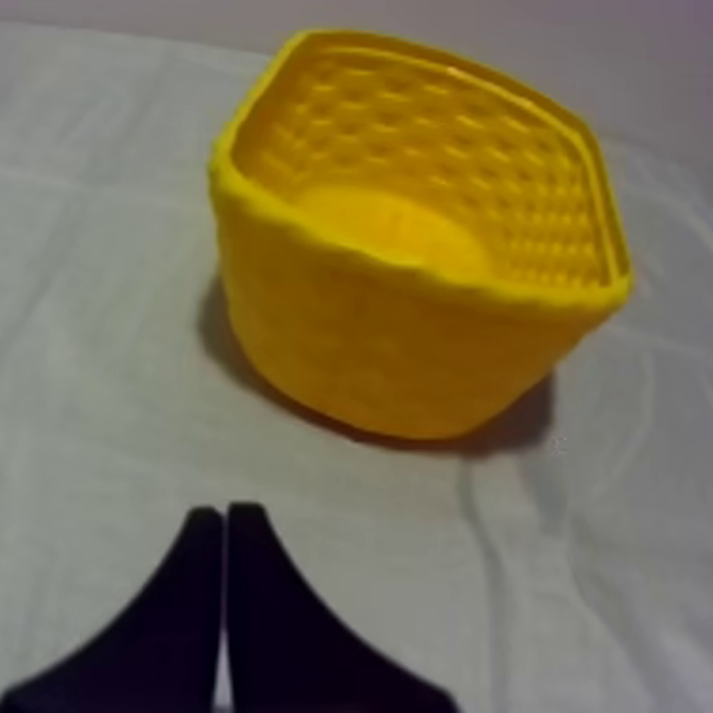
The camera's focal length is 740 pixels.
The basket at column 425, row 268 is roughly 158 millimetres across.
